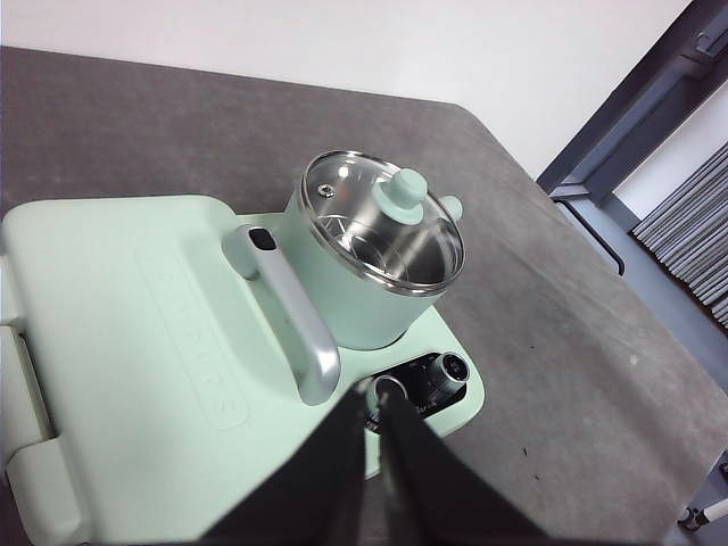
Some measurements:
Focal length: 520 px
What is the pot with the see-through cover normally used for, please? It is normally used for cooking or heating food.
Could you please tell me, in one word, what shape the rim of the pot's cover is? Round
I'd like to know the distance between the point at 354,313 and the point at 138,364. Use a full sentence. In the real scene, the point at 354,313 and the point at 138,364 are separated by 0.161 m, point to point.
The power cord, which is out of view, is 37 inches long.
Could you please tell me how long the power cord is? 37 inches
The point at 440,65 from the point at 106,377, distance? Use a full sentence. The Euclidean distance from the point at 440,65 to the point at 106,377 measures 0.878 m.
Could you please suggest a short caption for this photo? Mint-green cooking appliance on a table
